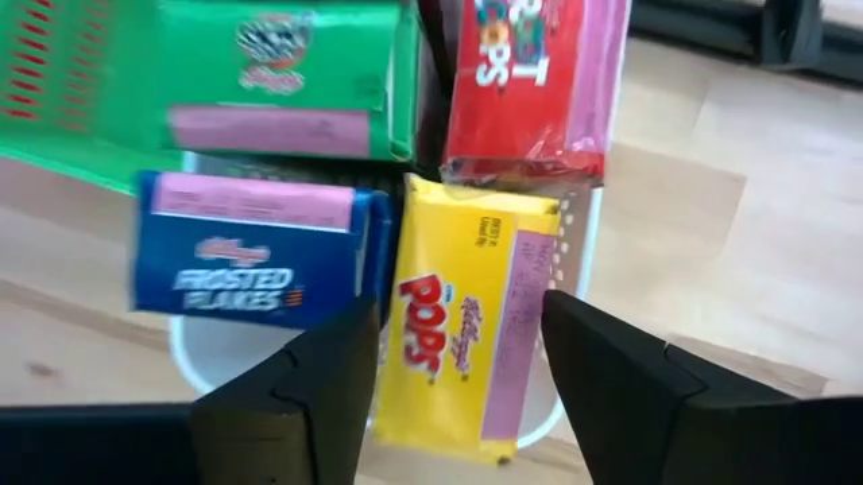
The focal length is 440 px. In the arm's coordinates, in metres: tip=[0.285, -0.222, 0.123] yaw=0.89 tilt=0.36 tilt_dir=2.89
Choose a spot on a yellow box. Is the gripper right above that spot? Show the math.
Yellow box: pixel (456, 310)
Spot straight below the gripper: (471, 316)
Error right in the picture ≈ -0.003 m
Error up in the picture ≈ 0.001 m
Picture right, in the arm's axes = (cos(yaw), sin(yaw)) = (cos(0.89), sin(0.89)) = (0.629, 0.777)
Picture up, in the arm's axes = (-sin(yaw), cos(yaw)) = (-0.777, 0.629)
Move = error right × picture right + error up × picture up = -0.003 × (0.629, 0.777) + 0.001 × (-0.777, 0.629) = (-0.003, -0.002) m
New position = tip + move = (0.285, -0.222) + (-0.003, -0.002) = (0.282, -0.224) m
Distance to move = √((-0.003)² + (-0.002)²) = 0.004 m
Lined up (within 0.02 m)? 0.004 < 0.02, so yes
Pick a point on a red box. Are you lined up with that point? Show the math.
Red box: pixel (519, 81)
Spot straight below the gripper: (471, 316)
Error right in the picture ≈ 0.011 m
Error up in the picture ≈ 0.059 m
Picture right, in the arm's axes = (cos(yaw), sin(yaw)) = (cos(0.89), sin(0.89)) = (0.629, 0.777)
Picture up, in the arm's axes = (-sin(yaw), cos(yaw)) = (-0.777, 0.629)
Move = error right × picture right + error up × picture up = 0.011 × (0.629, 0.777) + 0.059 × (-0.777, 0.629) = (-0.039, 0.046) m
New position = tip + move = (0.285, -0.222) + (-0.039, 0.046) = (0.246, -0.176) m
Distance to move = √((-0.039)² + 0.046²) = 0.060 m
Lined up (within 0.02 m)? 0.060 ≥ 0.02, so no
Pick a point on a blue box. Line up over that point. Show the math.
Blue box: pixel (250, 249)
Spot straight below the gripper: (471, 316)
Error right in the picture ≈ -0.057 m
Error up in the picture ≈ 0.016 m
Picture right, in the arm's axes = (cos(yaw), sin(yaw)) = (cos(0.89), sin(0.89)) = (0.629, 0.777)
Picture up, in the arm's axes = (-sin(yaw), cos(yaw)) = (-0.777, 0.629)
Move = error right × picture right + error up × picture up = -0.057 × (0.629, 0.777) + 0.016 × (-0.777, 0.629) = (-0.048, -0.034) m
New position = tip + move = (0.285, -0.222) + (-0.048, -0.034) = (0.237, -0.256) m
Distance to move = √((-0.048)² + (-0.034)²) = 0.059 m
Lined up before the move (within 0.02 m)? 0.059 ≥ 0.02, so no
